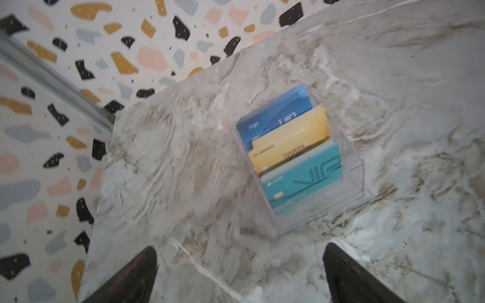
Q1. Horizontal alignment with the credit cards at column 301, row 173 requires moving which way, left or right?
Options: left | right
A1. right

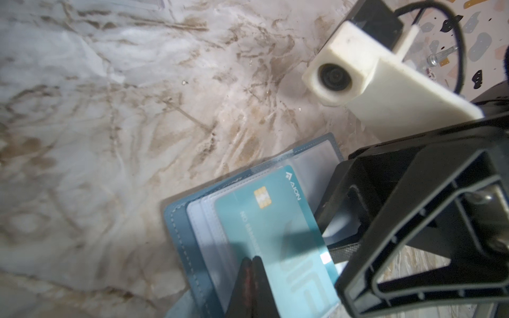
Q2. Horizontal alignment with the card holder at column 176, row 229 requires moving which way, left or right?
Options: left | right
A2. left

